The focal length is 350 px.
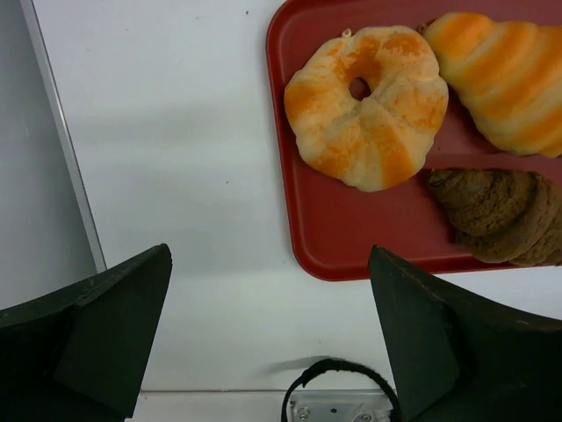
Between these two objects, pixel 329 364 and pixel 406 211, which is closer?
pixel 406 211

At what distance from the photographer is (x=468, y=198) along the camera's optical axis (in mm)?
244

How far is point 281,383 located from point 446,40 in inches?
13.01

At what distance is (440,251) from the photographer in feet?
0.950

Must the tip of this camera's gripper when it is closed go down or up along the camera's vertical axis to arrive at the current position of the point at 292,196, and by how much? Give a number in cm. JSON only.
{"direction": "up", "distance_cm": 3.1}

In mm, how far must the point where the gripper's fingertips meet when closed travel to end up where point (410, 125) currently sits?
137

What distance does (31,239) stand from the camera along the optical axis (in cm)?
31.5

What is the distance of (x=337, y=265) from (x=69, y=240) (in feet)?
0.878

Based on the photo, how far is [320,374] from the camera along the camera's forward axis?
32.7 cm

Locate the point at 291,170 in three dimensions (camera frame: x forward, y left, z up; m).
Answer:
(0.281, -0.005, 0.034)

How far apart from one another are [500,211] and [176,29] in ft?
0.888

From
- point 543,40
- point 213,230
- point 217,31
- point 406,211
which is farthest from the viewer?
point 213,230

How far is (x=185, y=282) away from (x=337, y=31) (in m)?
0.251

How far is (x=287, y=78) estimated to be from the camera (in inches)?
10.27

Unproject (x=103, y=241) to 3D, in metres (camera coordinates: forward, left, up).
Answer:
(0.324, 0.172, -0.028)

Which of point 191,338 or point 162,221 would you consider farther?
point 191,338

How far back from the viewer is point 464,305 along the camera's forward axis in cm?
8.3

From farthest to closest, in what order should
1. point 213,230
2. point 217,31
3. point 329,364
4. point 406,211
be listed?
point 329,364 → point 213,230 → point 406,211 → point 217,31

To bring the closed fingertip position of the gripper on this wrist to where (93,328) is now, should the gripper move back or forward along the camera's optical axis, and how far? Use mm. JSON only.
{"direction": "back", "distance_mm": 60}

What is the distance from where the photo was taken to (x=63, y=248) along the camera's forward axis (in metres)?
0.341

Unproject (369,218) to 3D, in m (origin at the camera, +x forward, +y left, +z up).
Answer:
(0.287, -0.071, -0.006)

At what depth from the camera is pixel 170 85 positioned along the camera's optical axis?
275 mm

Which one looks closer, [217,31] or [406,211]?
[217,31]

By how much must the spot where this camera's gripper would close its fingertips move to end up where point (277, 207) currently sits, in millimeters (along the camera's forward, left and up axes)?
(145, -1, 22)

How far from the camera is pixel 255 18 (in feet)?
0.835

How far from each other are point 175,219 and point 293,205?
108 mm

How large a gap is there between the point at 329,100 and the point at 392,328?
0.539ft
